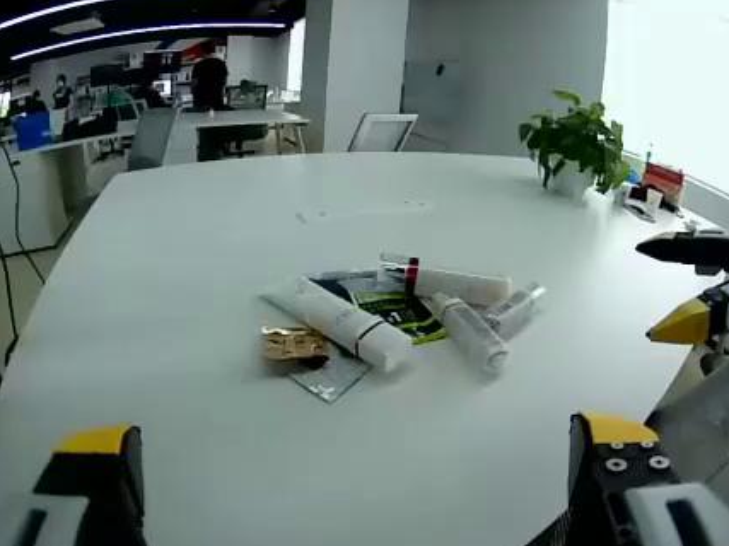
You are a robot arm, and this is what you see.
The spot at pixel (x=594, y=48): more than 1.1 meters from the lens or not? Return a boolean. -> True
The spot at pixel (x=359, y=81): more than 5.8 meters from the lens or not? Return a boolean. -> False
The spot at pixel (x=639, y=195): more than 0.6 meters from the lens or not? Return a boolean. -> True
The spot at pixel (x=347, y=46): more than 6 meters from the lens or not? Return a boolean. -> False
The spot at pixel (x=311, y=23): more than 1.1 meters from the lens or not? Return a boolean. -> True
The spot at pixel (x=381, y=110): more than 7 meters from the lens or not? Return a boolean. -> False
